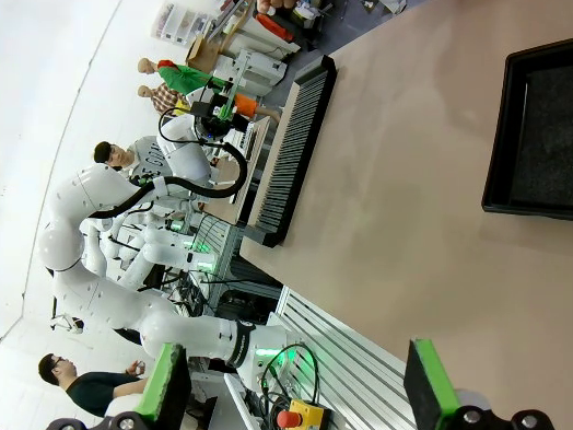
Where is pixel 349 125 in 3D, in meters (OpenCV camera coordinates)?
(0.126, -0.180, 0.770)

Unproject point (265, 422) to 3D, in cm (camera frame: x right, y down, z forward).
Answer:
(-5.9, 57.8, 99.0)

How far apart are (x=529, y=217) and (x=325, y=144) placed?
0.56 metres

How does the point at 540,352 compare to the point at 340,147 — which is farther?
the point at 340,147

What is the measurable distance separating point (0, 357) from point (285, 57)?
16.471ft

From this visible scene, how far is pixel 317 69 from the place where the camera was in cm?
92.8

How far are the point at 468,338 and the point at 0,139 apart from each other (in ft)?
18.49

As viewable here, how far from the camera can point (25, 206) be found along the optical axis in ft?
14.65

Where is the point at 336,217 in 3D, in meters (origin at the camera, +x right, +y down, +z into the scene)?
(0.091, 0.004, 0.715)

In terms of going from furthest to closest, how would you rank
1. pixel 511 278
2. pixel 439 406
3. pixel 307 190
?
pixel 307 190 → pixel 511 278 → pixel 439 406

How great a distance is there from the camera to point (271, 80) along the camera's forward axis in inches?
193.30

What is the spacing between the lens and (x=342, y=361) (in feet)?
2.63

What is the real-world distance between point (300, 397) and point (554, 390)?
74.1 cm

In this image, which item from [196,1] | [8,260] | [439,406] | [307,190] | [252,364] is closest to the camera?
[439,406]

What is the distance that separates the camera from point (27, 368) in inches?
133.90

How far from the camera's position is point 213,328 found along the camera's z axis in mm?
980

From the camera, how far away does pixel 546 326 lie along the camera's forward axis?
0.28m

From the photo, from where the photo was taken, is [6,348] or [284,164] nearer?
[284,164]

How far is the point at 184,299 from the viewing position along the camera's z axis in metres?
2.46

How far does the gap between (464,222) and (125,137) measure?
517.0cm

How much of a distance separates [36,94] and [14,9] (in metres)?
1.35

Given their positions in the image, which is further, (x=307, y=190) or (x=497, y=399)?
(x=307, y=190)

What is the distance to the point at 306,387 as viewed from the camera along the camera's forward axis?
0.89m
